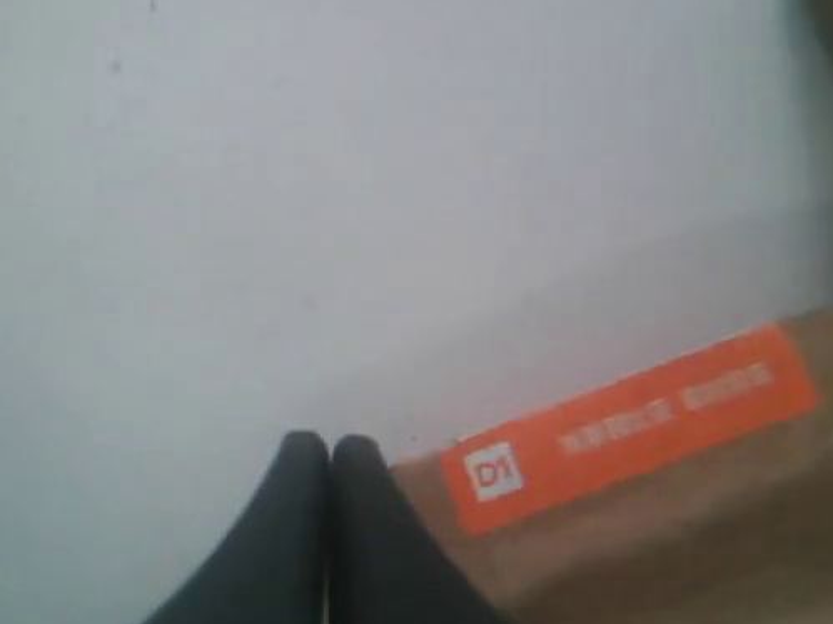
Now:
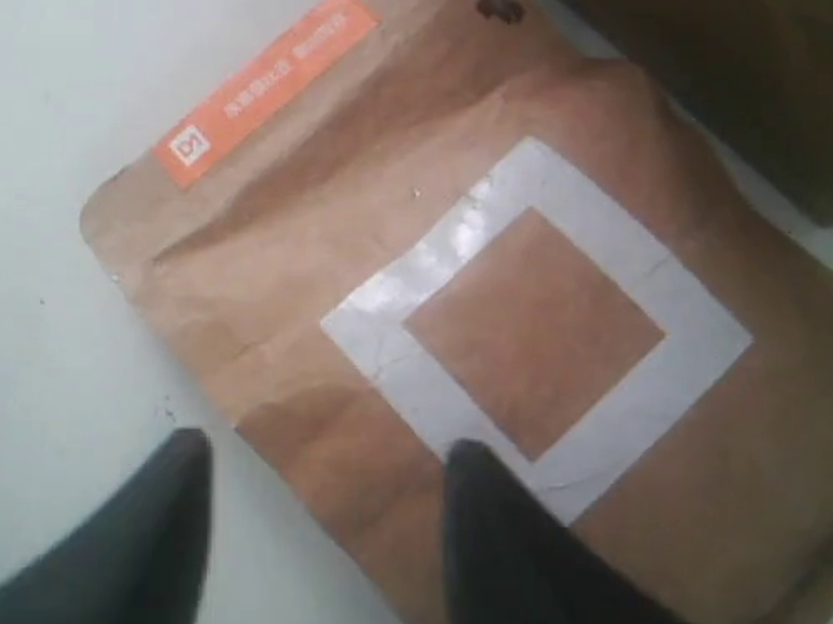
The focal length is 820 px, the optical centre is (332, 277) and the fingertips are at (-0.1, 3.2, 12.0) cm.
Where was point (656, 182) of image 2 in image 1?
out of view
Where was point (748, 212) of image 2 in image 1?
out of view
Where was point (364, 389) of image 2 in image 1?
out of view
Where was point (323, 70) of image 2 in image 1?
[717, 443]
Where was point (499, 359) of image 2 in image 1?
out of view
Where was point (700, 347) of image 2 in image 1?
out of view
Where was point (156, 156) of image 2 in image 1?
[442, 465]
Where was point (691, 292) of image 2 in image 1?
out of view
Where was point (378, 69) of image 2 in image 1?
[795, 477]
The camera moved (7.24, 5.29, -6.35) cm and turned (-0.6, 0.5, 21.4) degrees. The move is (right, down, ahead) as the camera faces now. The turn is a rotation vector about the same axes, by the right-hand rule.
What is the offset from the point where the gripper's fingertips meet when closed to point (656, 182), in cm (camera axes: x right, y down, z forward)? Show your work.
Same point in image 1: out of view, so can't triangulate
Depth ~ 18.0 cm
Right of the camera = (x - centre x) * depth / focal length = (656 - 332) * 18.0 / 820 = 7.1 cm
Down from the camera = (y - centre y) * depth / focal length = (182 - 277) * 18.0 / 820 = -2.1 cm
Offset = (right, down, depth) - fingertips = (7.1, -2.1, 18.0) - (-0.1, 3.2, 12.0) = (7.2, -5.3, 6.0) cm
Between the fingers? no
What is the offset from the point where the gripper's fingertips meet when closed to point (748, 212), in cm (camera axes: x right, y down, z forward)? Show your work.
Same point in image 1: out of view, so can't triangulate
Depth ~ 18.7 cm
Right of the camera = (x - centre x) * depth / focal length = (748 - 332) * 18.7 / 820 = 9.5 cm
Down from the camera = (y - centre y) * depth / focal length = (212 - 277) * 18.7 / 820 = -1.5 cm
Offset = (right, down, depth) - fingertips = (9.5, -1.5, 18.7) - (-0.1, 3.2, 12.0) = (9.6, -4.7, 6.7) cm
Between the fingers? no
